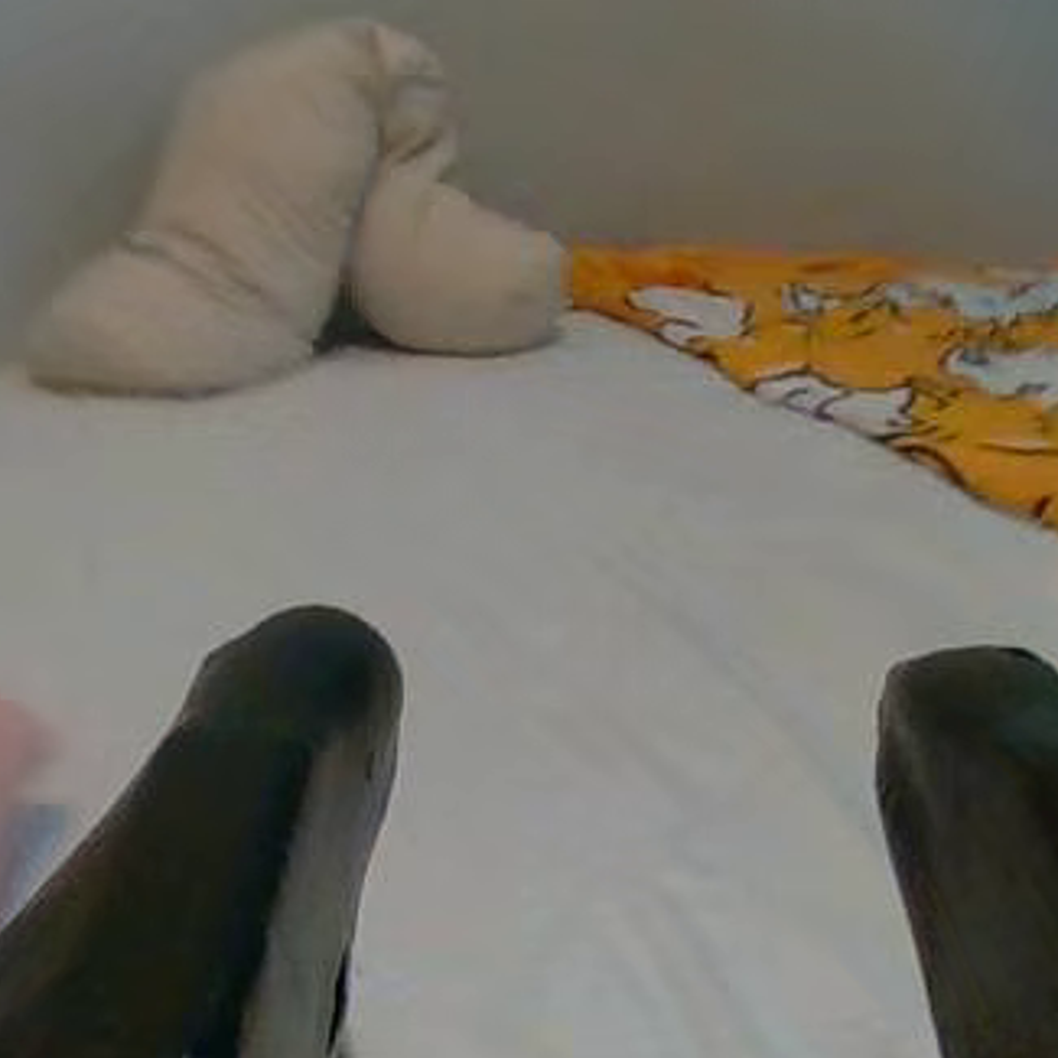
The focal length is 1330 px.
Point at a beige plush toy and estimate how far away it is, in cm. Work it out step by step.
Pixel: (291, 203)
Opposite edges: (257, 45), (301, 361)
Size in pixels = √((301 − 257)² + (361 − 45)²) = 319 px
Physical size ≈ 26.1 cm
Distance = focal length × physical size ÷ size in pixels = 1330 × 26.1 ÷ 319 = 108.8 cm
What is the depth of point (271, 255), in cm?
106.5
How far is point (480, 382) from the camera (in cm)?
104.4
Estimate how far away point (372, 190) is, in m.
1.109
